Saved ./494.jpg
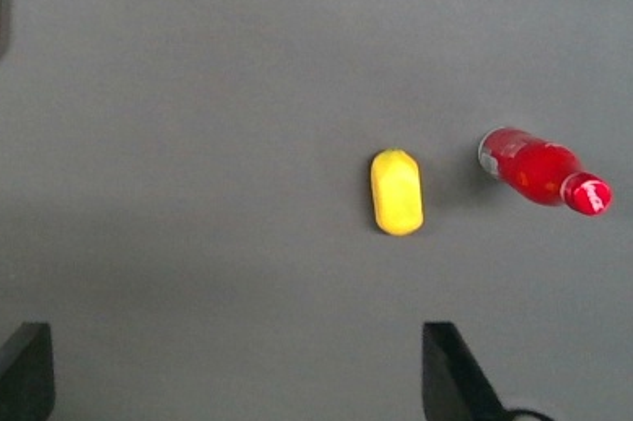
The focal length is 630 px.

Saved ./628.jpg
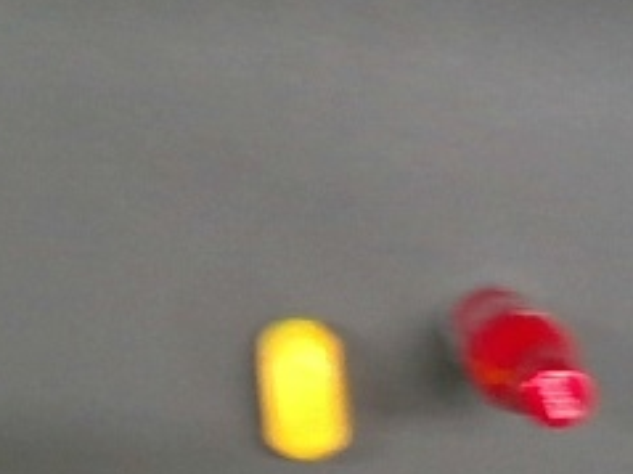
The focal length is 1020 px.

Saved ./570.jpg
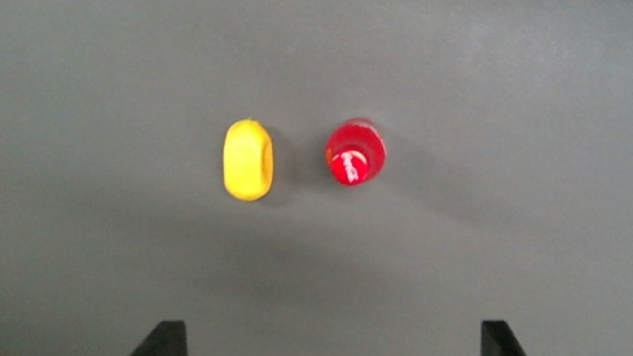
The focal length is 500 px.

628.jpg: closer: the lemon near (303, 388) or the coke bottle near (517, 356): the coke bottle
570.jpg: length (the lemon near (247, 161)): 8.0 centimeters
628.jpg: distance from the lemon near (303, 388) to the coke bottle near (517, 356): 14.1 centimeters
